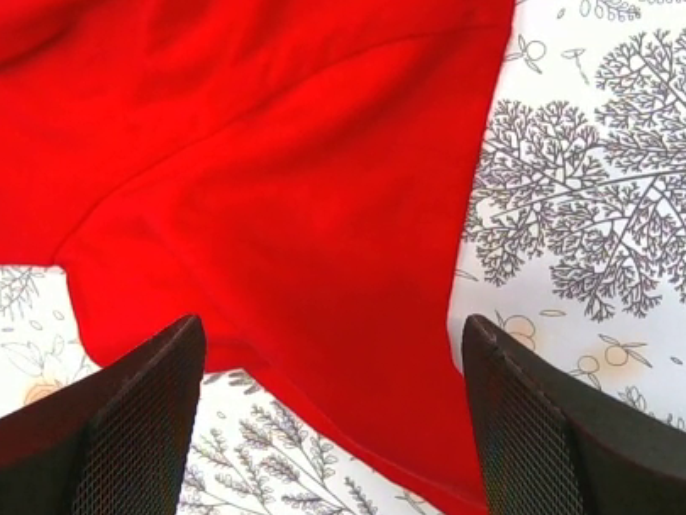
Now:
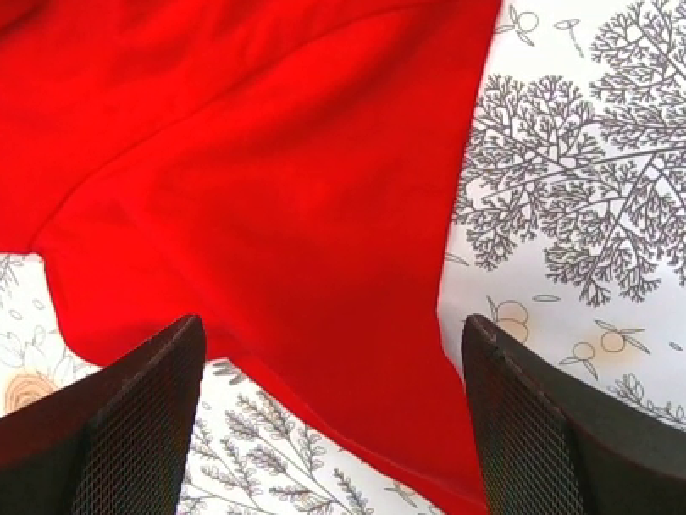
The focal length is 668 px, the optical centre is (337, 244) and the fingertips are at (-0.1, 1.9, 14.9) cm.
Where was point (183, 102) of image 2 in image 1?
[205, 122]
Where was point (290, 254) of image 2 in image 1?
[306, 269]
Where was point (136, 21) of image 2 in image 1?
[162, 44]
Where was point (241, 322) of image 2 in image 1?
[258, 334]
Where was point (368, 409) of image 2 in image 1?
[380, 418]
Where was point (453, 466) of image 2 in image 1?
[461, 474]
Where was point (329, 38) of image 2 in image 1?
[346, 64]
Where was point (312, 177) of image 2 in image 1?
[328, 195]
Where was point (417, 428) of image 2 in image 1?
[427, 437]
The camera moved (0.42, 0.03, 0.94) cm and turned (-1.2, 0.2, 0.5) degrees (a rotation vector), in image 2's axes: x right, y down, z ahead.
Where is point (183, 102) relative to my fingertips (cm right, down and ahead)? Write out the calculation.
Match in image 1: (205, 122)
Lens distortion: small
With the camera's turn undone = (205, 122) rotated by (1.2, -0.2, -0.5) degrees = (201, 109)
Parallax in x = 201 - 183 = 18 px
Pixels from centre = 201 - 337 = -136 px
Depth = (focal length * move right - pixels from centre * move ahead) / parallax = (668 * 0.42 - (-136) * 0.94) / 18 = (280.56 - (-127.84)) / 18 = 408.4 / 18 = 22.7 cm
Right of the camera = (x - centre x) * depth / focal length = (183 - 337) * 22.7 / 668 = -5.2 cm
Down from the camera = (y - centre y) * depth / focal length = (102 - 244) * 22.7 / 668 = -4.8 cm
Offset = (right, down, depth) - fingertips = (-5.2, -4.8, 22.7) - (-0.1, 1.9, 14.9) = (-5.1, -6.7, 7.8) cm
If I closed now, would that point be between the fingertips? no
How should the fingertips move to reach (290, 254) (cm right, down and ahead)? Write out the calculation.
Match in image 1: (306, 269)
Lens distortion: small
With the camera's turn undone = (306, 269) rotated by (1.2, -0.2, -0.5) degrees = (304, 255)
Parallax in x = 304 - 290 = 14 px
Pixels from centre = 304 - 337 = -33 px
Depth = (focal length * move right - pixels from centre * move ahead) / parallax = (668 * 0.42 - (-33) * 0.94) / 14 = (280.56 - (-31.02)) / 14 = 311.58 / 14 = 22.3 cm
Right of the camera = (x - centre x) * depth / focal length = (290 - 337) * 22.3 / 668 = -1.6 cm
Down from the camera = (y - centre y) * depth / focal length = (254 - 244) * 22.3 / 668 = 0.3 cm
Offset = (right, down, depth) - fingertips = (-1.6, 0.3, 22.3) - (-0.1, 1.9, 14.9) = (-1.5, -1.6, 7.4) cm
If I closed now, would that point be between the fingertips? no
